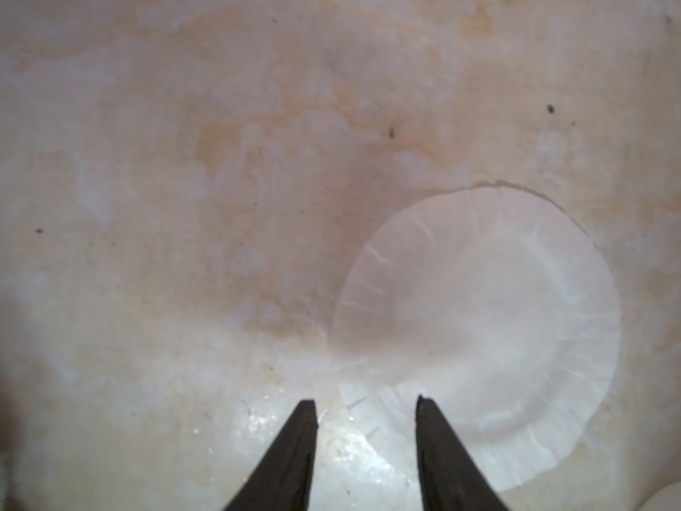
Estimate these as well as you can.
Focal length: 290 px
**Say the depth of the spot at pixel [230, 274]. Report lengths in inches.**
About 4.9 in.

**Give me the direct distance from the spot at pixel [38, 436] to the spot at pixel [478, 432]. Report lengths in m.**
About 0.191 m.

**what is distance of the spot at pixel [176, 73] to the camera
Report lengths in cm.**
About 11.8 cm.

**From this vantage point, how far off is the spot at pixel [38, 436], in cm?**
About 13.5 cm.

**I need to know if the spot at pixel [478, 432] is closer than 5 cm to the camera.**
Nope.

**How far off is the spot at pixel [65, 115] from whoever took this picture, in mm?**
About 122 mm.

